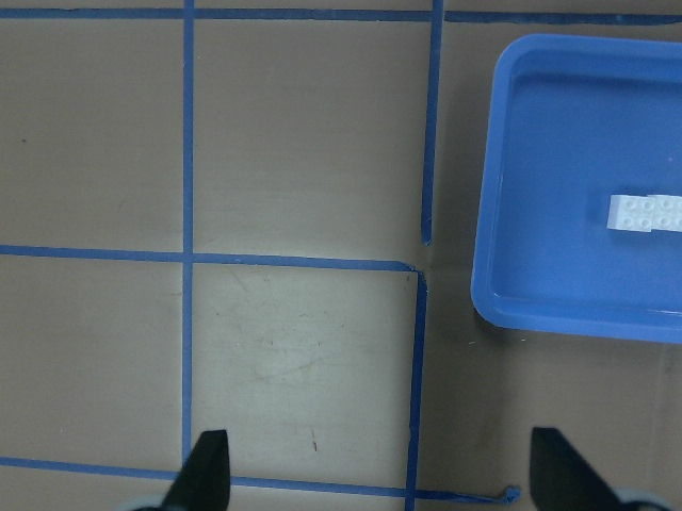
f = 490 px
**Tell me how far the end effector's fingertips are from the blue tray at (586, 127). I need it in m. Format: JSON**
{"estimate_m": 0.420}

